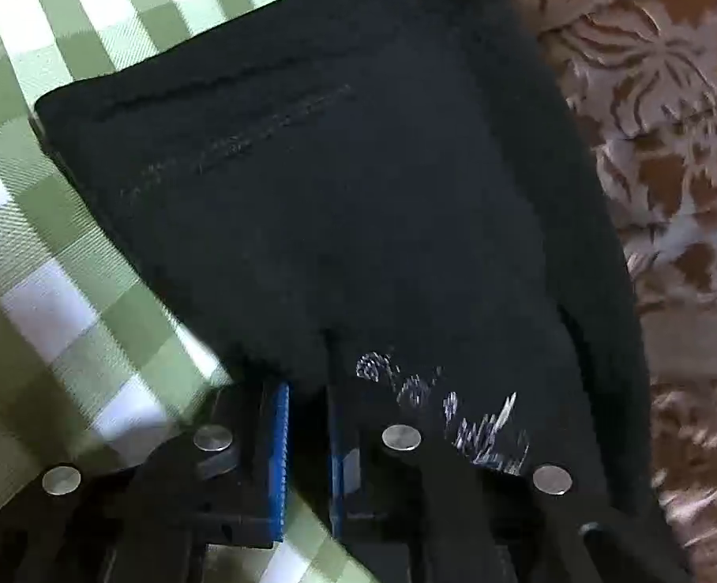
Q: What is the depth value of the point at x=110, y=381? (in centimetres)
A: 8.6 cm
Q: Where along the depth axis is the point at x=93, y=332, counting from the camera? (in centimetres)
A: 8.5 cm
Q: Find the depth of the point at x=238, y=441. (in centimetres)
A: 8.2 cm
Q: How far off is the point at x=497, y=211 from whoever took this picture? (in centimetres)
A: 20.7 cm
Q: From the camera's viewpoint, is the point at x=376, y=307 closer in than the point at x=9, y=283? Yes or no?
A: no
